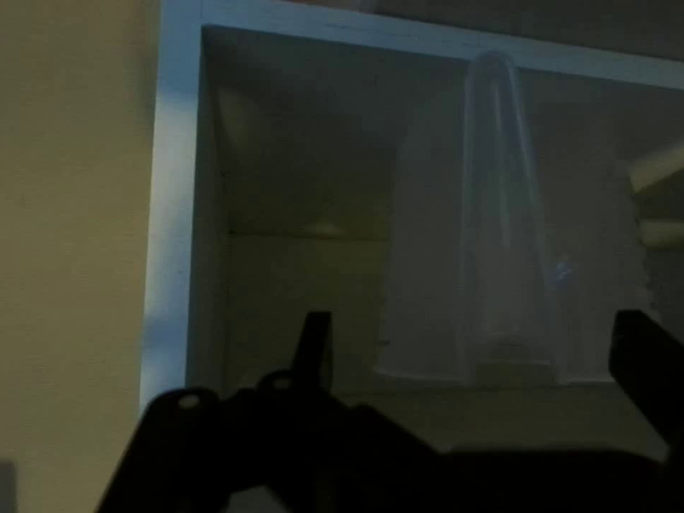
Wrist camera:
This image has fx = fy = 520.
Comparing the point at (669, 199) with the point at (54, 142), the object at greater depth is the point at (54, 142).
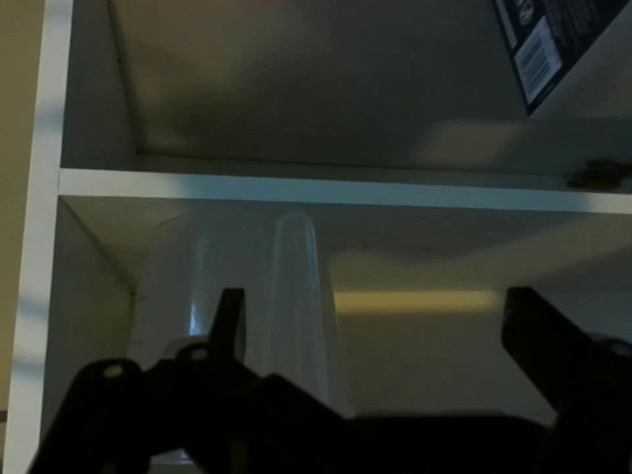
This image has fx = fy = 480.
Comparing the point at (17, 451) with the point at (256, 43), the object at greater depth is the point at (256, 43).
